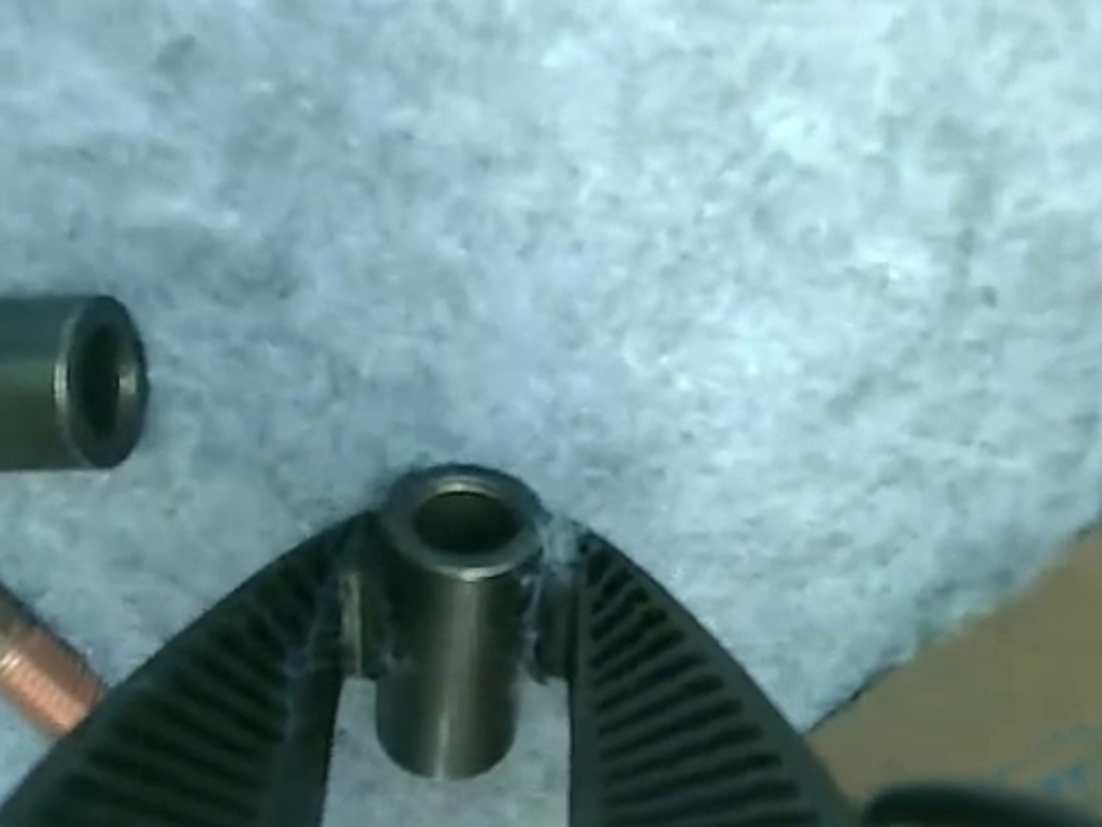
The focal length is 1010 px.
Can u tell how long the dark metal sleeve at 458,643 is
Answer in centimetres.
3.7 centimetres
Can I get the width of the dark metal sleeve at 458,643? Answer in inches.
0.6 inches
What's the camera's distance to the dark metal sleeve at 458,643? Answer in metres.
0.108 metres
